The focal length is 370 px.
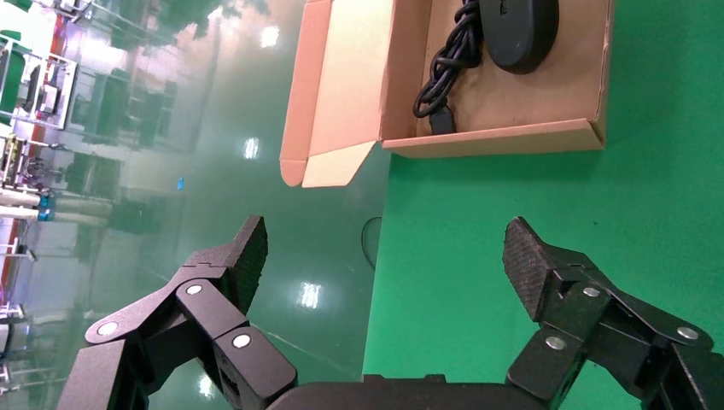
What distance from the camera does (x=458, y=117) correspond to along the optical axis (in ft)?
1.263

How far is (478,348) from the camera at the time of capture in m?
0.323

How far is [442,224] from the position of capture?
1.188 ft

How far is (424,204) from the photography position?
14.84 inches

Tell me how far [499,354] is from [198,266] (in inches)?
10.64

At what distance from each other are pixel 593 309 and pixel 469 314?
247 mm

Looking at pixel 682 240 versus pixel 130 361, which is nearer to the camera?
pixel 130 361

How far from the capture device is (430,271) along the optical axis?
364 mm

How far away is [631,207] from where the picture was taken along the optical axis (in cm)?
26.5

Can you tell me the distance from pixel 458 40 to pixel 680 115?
20.3 centimetres

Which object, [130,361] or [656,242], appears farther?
[656,242]

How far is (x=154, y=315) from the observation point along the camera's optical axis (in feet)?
0.324

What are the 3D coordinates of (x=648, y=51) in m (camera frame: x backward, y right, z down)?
(-0.271, 0.210, -0.116)

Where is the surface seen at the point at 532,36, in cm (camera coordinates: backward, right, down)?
(-30.8, 14.1, -14.5)

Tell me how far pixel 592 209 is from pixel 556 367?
0.804 feet

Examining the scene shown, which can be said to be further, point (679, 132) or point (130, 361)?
point (679, 132)

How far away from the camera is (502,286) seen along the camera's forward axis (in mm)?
314

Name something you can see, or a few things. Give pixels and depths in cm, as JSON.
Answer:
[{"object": "mouse", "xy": [516, 30], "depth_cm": 31.7}, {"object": "box", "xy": [495, 137], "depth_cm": 28.6}]
